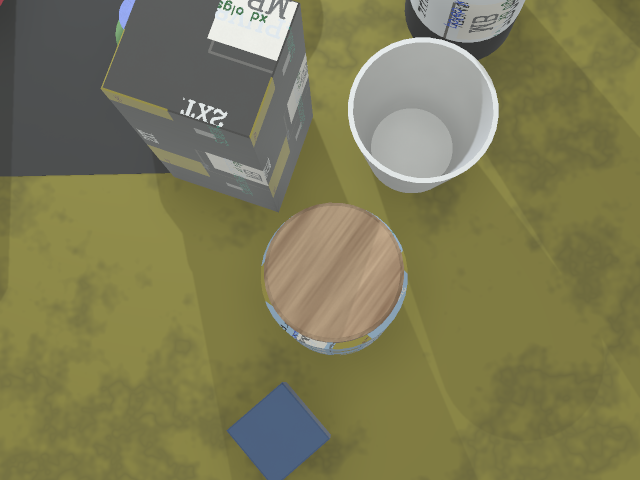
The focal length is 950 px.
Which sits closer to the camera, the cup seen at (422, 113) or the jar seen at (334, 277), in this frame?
the jar
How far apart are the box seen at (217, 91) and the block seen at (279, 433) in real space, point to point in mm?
approximately 229 mm
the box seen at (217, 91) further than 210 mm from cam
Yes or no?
yes
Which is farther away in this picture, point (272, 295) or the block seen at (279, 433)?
the block seen at (279, 433)
